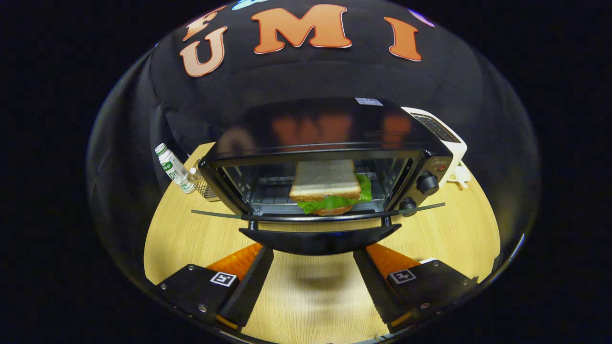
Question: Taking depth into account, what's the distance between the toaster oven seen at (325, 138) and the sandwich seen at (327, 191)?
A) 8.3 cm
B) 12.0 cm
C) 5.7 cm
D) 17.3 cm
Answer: A

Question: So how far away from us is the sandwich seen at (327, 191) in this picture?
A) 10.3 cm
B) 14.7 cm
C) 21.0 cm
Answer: C

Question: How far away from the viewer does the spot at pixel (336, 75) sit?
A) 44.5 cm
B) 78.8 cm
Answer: A

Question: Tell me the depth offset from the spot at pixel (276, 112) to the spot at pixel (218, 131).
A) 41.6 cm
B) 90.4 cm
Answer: A

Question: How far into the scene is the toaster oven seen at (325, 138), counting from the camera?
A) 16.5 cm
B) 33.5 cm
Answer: A

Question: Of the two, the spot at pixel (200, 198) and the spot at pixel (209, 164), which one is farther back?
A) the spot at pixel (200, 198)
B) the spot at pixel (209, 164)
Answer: A

